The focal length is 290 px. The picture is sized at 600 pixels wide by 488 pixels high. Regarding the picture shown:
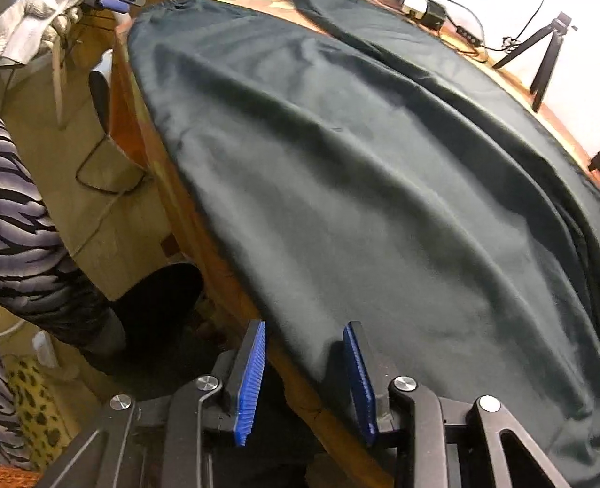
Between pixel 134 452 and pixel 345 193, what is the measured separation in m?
0.14

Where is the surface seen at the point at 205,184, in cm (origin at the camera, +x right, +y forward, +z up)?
(-4.9, 14.2, 3.1)

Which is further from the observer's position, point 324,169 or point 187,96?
point 187,96

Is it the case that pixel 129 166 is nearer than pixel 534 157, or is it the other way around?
pixel 534 157

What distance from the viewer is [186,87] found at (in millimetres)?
190

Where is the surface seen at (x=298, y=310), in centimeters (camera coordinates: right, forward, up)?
(-0.1, 11.4, -2.7)

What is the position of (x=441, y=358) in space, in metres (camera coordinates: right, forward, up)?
(0.062, 0.108, -0.049)

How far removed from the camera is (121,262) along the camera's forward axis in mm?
536

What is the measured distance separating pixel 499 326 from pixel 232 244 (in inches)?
5.44

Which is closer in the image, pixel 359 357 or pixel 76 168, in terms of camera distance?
pixel 359 357

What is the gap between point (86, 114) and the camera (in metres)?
0.71

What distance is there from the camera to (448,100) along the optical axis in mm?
200

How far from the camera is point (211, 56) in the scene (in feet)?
0.72

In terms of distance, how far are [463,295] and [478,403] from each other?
0.07 metres

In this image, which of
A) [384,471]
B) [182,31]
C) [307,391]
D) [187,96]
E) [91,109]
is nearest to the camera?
[384,471]

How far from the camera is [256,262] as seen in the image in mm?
122

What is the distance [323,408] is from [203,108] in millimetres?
192

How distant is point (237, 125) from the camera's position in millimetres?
168

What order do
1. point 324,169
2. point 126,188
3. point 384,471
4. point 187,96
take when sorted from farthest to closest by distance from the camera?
point 126,188, point 187,96, point 324,169, point 384,471

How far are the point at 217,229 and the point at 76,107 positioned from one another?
110.3 cm

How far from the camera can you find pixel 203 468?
4.4 centimetres

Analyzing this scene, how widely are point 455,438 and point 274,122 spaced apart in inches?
7.05

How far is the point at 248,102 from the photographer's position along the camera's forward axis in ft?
0.58
